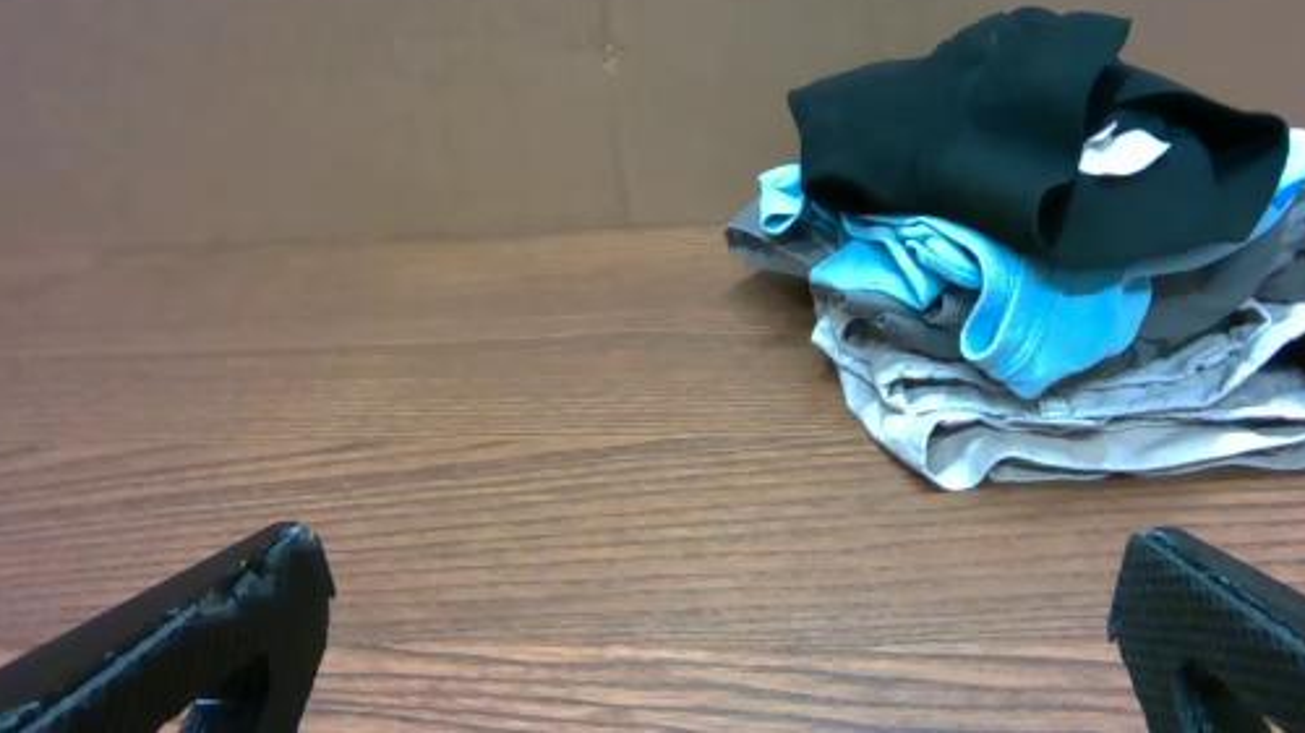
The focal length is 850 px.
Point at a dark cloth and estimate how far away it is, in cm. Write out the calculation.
Position in the image: (940, 134)
Endpoints: (831, 78), (1274, 187)
Size in pixels = sqrt((1274 - 831)^2 + (187 - 78)^2) = 456 px
Real size ≈ 21.1 cm
Depth = focal length * real size / size in pixels = 850 * 21.1 / 456 = 39.3 cm
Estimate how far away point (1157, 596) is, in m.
0.087
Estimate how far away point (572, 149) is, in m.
0.615
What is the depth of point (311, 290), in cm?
58.8
